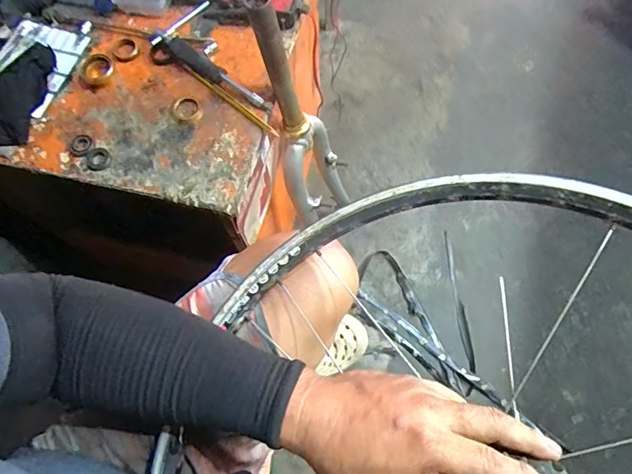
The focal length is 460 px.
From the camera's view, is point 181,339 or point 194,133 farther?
point 194,133

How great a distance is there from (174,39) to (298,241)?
356 millimetres

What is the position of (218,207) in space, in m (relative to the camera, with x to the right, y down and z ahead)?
(-0.117, -0.036, 0.546)

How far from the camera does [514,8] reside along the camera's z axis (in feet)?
4.126

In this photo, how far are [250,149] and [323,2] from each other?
28.27 inches

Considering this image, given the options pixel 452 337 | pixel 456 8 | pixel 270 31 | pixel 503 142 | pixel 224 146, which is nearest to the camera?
pixel 270 31

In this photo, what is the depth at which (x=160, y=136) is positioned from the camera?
22.67 inches

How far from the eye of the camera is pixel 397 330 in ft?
3.148

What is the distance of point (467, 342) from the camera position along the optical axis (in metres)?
0.946

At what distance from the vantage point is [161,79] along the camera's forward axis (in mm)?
607

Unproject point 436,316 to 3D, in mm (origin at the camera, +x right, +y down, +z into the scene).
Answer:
(256, 169, 971)

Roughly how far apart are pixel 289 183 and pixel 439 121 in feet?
1.914

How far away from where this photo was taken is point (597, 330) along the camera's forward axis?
3.275ft

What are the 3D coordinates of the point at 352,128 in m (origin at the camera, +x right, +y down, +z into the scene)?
(0.095, -0.277, 1.171)

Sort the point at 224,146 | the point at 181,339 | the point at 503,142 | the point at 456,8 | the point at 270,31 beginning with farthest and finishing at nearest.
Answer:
the point at 456,8 > the point at 503,142 > the point at 224,146 > the point at 270,31 > the point at 181,339

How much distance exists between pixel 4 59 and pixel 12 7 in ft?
0.371

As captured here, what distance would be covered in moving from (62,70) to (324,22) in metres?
0.727

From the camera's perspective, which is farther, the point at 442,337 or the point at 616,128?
the point at 616,128

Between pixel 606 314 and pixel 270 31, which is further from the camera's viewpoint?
pixel 606 314

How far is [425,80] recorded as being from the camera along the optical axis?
3.857 feet

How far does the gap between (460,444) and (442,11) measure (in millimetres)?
1263

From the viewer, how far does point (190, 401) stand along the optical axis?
352 millimetres

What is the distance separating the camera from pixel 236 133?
1.889ft
